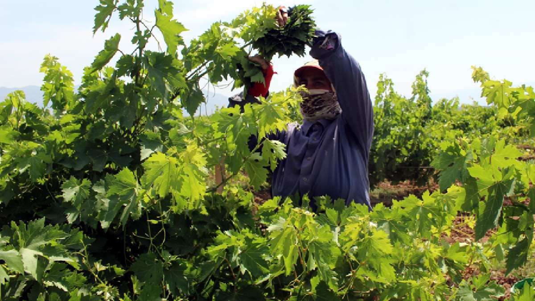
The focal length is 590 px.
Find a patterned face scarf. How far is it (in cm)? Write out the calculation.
Pixel: (319, 105)
Opposite edges: (300, 105), (339, 105)
Apparent size = 339 - 300 = 39 px
Actual size ≈ 18.5 cm
Distance from the camera = focal length * actual size / apparent size = 590 * 18.5 / 39 = 279.9 cm
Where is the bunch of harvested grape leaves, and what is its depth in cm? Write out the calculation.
Pixel: (289, 35)
Opposite edges: (261, 55), (312, 12)
Apparent size = sqrt((312 - 261)^2 + (55 - 12)^2) = 67 px
Actual size ≈ 25.2 cm
Distance from the camera = focal length * actual size / apparent size = 590 * 25.2 / 67 = 221.9 cm
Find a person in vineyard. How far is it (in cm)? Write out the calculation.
Pixel: (323, 125)
Opposite edges: (317, 30), (331, 197)
Apparent size = sqrt((331 - 317)^2 + (197 - 30)^2) = 168 px
Actual size ≈ 76.7 cm
Distance from the camera = focal length * actual size / apparent size = 590 * 76.7 / 168 = 269.4 cm
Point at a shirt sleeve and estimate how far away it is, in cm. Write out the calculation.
Pixel: (345, 84)
Opposite edges: (320, 30), (369, 149)
Apparent size = sqrt((369 - 320)^2 + (149 - 30)^2) = 129 px
Actual size ≈ 56.1 cm
Distance from the camera = focal length * actual size / apparent size = 590 * 56.1 / 129 = 256.6 cm
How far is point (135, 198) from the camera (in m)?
1.81
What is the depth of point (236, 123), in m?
1.88
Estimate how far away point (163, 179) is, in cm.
172.6
